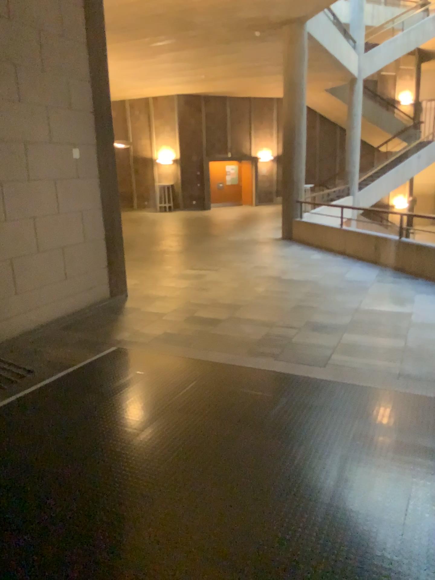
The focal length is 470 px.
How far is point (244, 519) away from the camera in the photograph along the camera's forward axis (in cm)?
221

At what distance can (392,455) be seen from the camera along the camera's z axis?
9.06 ft

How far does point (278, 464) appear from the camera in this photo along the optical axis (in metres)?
2.66

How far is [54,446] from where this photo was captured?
2867 mm

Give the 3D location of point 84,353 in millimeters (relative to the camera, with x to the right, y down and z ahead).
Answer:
(-1278, 673, 4562)

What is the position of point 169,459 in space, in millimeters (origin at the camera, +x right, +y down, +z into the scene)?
(-267, 1009, 2709)

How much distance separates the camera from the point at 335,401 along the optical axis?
3479 millimetres

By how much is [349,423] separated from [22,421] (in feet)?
7.20

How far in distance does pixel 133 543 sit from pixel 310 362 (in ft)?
8.37

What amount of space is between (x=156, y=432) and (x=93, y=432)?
0.40m

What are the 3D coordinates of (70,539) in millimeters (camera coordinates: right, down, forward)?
(-642, 1122, 2078)

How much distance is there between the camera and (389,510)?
228 cm

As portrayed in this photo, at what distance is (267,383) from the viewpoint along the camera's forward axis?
385 cm

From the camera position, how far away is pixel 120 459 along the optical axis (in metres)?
2.72

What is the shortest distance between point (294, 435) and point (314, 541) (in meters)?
0.92

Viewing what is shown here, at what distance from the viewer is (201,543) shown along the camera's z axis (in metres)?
2.05
